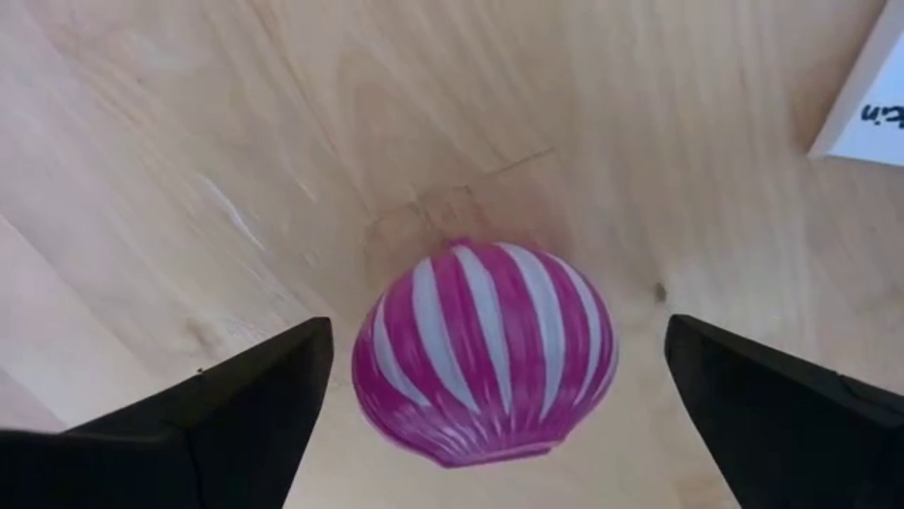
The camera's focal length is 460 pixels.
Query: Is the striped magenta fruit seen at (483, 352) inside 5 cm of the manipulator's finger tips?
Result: Yes
